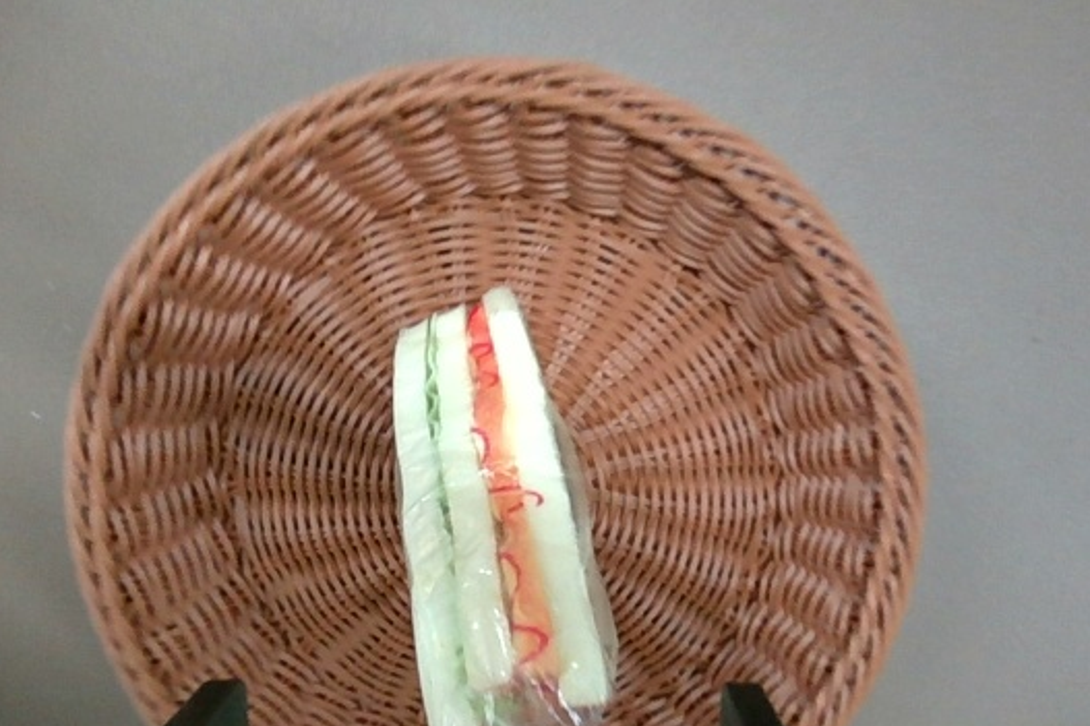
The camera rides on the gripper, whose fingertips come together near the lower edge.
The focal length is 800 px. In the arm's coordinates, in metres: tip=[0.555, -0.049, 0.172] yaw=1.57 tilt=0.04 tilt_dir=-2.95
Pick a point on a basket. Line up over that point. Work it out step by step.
Basket: pixel (720, 354)
Going straight down, the gripper lands at: (504, 613)
Offset right in the picture ≈ 0.077 m
Offset up in the picture ≈ 0.065 m
Picture right, in the arm's axes = (cos(yaw), sin(yaw)) = (cos(1.57), sin(1.57)) = (0.001, 1.000)
Picture up, in the arm's axes = (-sin(yaw), cos(yaw)) = (-1.000, 0.001)
Move = offset right × picture right + offset up × picture up = 0.077 × (0.001, 1.000) + 0.065 × (-1.000, 0.001) = (-0.065, 0.077) m
Target = tip + move = (0.555, -0.049) + (-0.065, 0.077) = (0.490, 0.028) m
Distance to move = √((-0.065)² + 0.077²) = 0.101 m
Lined up to begin with (within 0.02 m)? 0.101 ≥ 0.02, so no
